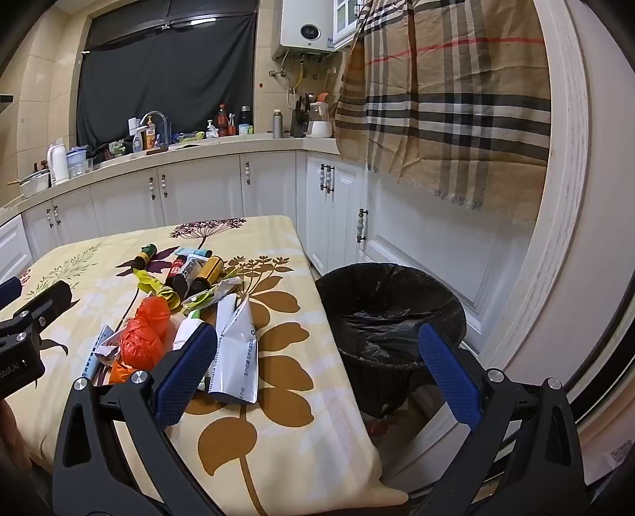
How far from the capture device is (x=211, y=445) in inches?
4.72

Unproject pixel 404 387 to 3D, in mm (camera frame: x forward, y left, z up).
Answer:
(296, -121, -188)

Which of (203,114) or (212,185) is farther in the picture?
(203,114)

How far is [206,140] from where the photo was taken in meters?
1.43

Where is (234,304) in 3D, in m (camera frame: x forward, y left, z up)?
(0.258, 0.094, -0.054)

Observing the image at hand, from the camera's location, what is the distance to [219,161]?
107.3cm

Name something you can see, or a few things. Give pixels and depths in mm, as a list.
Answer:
- bin [391,314]: 498 mm

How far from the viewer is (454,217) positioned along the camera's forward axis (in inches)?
17.80

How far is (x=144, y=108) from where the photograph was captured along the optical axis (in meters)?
1.19

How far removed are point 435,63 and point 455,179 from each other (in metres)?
0.24

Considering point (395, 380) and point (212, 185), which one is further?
point (212, 185)

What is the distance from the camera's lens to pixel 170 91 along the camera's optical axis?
47.87 inches

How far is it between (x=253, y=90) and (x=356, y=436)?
6.246 feet

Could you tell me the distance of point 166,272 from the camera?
0.32 metres

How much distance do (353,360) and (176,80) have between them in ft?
6.47

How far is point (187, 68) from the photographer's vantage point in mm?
1181

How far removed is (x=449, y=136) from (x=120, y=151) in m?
1.94

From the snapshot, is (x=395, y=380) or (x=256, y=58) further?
(x=256, y=58)
